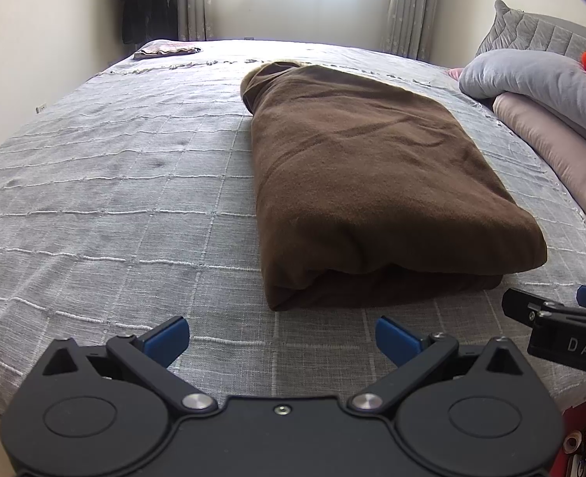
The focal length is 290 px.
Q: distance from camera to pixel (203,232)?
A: 27.9 cm
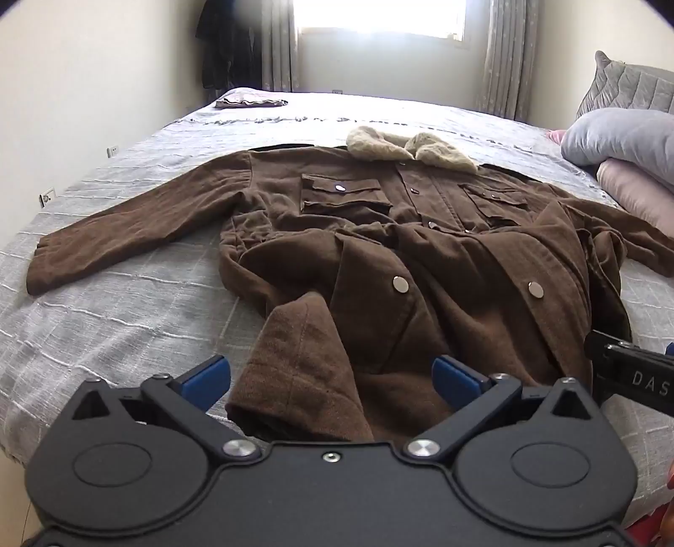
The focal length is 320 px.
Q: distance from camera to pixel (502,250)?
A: 22.1 cm
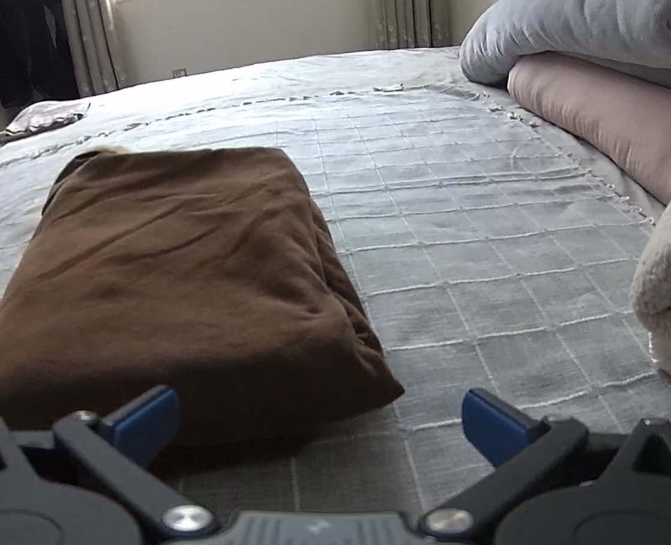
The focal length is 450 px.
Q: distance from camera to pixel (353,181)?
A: 57.4 cm
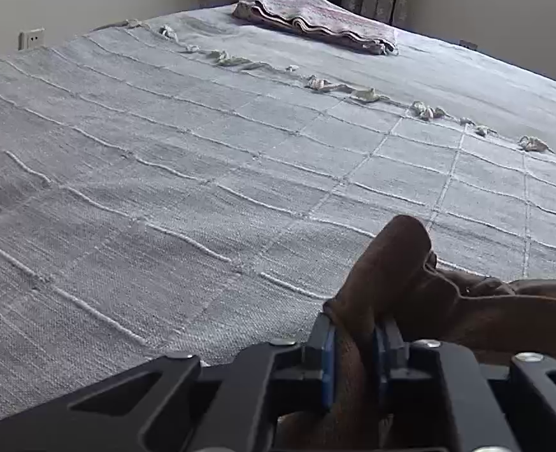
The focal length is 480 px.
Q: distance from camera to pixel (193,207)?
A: 29.7 cm
